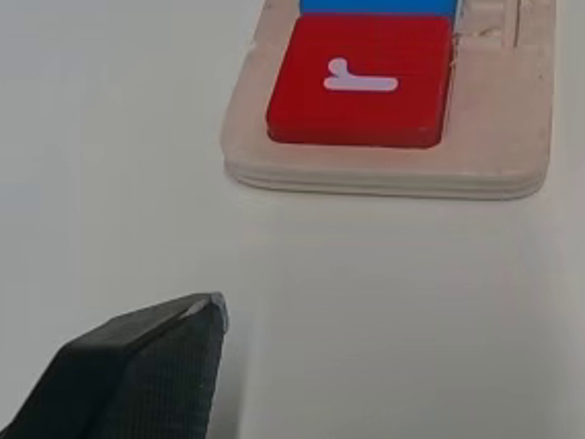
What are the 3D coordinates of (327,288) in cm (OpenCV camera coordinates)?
(0.6, 1.2, 14.1)

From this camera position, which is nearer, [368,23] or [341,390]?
[341,390]

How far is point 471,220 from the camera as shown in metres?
0.14

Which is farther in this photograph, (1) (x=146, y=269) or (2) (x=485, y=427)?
(1) (x=146, y=269)

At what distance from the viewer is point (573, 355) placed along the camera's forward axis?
12.4cm

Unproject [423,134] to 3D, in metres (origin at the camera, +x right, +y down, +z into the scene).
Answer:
(0.023, -0.015, 0.140)

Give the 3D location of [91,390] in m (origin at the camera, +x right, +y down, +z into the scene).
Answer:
(-0.017, 0.015, 0.075)

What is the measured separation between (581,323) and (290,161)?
5.8 cm

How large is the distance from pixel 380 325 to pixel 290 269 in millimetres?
20

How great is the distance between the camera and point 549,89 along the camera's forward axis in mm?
148

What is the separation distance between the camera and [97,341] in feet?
0.28

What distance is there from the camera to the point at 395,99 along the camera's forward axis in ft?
0.47

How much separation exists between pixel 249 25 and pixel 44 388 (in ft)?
0.41

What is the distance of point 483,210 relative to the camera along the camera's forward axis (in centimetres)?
14.5

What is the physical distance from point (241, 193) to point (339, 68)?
0.098 feet

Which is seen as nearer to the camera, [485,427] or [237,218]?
[485,427]

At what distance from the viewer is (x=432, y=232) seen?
14.4 centimetres

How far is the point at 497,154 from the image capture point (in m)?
0.14

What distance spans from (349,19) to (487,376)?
0.244 feet

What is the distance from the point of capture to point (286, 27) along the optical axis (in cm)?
17.1

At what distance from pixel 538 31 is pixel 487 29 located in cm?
1.0
